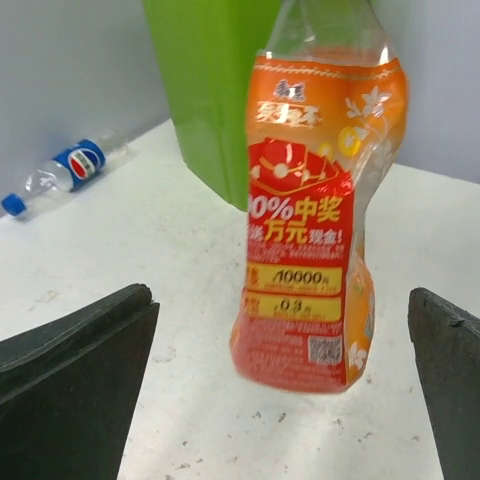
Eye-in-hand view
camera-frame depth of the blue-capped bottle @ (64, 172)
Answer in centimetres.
68.1 cm
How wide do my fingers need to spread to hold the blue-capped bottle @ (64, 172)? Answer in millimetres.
57 mm
